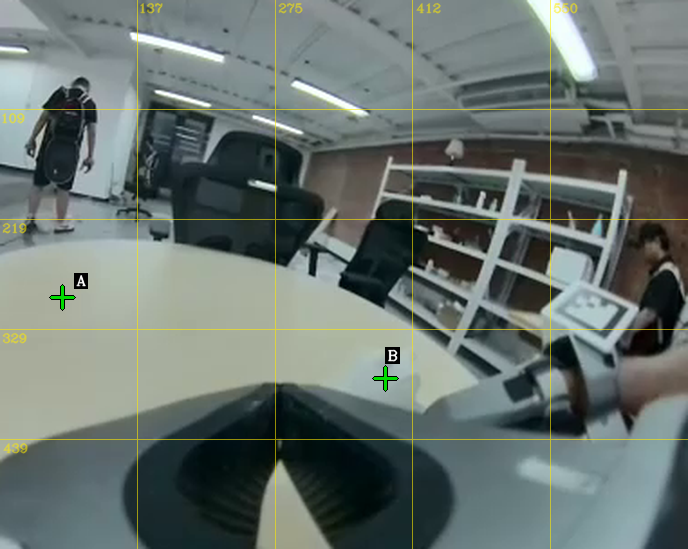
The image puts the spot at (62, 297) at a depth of 0.8 feet.
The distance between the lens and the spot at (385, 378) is 0.6 feet.
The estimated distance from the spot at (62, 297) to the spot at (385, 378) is 1.4 feet.
